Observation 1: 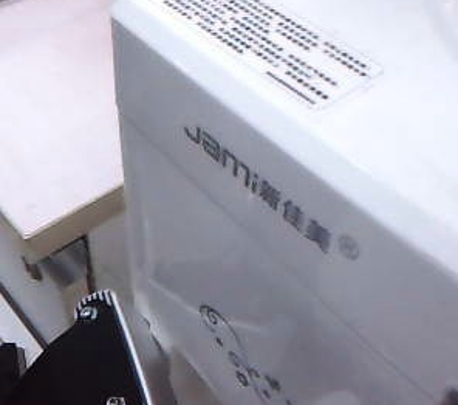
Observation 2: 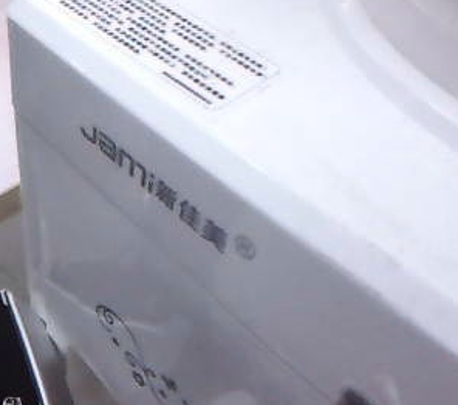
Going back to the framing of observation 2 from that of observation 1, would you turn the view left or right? right
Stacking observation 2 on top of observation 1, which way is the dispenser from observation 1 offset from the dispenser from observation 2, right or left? right
